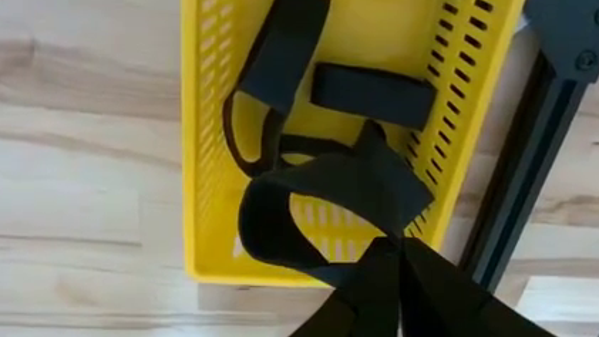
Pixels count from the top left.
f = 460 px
<question>Less than 100 mm from the camera: is that where the yellow bin near x=214, y=132 is? Return a boolean.</question>
<answer>false</answer>
<question>For this image, determine the depth of the spot at x=383, y=44. Give it in millimetres.</question>
<answer>215</answer>
<question>At what distance from the camera does the spot at x=188, y=178 appear (millimetres)?</question>
<answer>186</answer>
<question>Let me know how far beyond the spot at x=214, y=189 the spot at x=221, y=312 sits along the viewing direction. Give it in millimetres.</question>
<answer>85</answer>
<question>How far away from the viewer does the spot at x=138, y=128 sit (millimetres)?</question>
<answer>240</answer>
<question>camera to the spot at x=474, y=201 distance pls
Give it in millimetres.</question>
<answer>265</answer>
